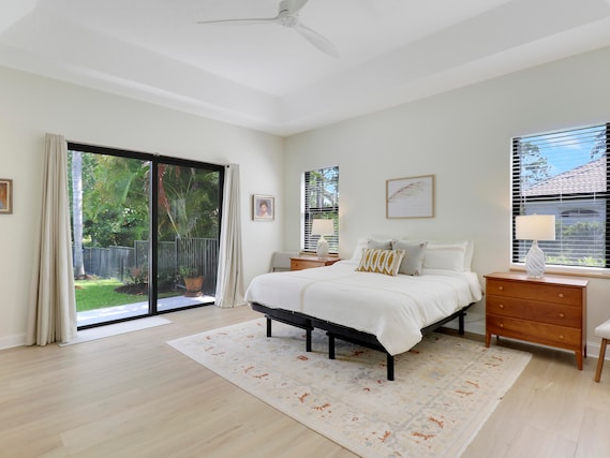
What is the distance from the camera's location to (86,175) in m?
4.21

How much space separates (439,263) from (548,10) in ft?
8.50

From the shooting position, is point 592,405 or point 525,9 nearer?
point 592,405

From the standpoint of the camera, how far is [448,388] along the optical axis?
2557 millimetres

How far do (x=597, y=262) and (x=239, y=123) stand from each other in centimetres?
500

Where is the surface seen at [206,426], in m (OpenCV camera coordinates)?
(-0.62, 1.25, 2.16)

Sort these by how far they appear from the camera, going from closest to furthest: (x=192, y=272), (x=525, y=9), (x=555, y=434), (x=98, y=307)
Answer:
(x=555, y=434)
(x=525, y=9)
(x=98, y=307)
(x=192, y=272)

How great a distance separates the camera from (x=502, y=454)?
182 centimetres

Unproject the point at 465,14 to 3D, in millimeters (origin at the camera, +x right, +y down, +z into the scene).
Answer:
(1572, -2092, 3252)

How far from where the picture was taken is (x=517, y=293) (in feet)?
10.5

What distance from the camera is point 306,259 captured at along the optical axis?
524 cm

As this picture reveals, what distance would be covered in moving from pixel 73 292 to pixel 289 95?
3942mm

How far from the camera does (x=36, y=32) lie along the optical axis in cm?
329

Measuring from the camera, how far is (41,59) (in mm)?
3431

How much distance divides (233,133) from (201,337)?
10.7ft

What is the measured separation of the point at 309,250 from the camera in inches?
239

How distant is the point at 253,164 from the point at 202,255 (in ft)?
5.79

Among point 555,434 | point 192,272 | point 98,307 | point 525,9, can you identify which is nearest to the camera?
point 555,434

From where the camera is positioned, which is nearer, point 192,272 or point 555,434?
point 555,434

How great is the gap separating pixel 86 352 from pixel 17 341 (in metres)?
0.87

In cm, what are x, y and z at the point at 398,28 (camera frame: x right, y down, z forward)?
(98, -209, 350)

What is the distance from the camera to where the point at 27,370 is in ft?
9.88

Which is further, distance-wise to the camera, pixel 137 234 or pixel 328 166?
pixel 328 166
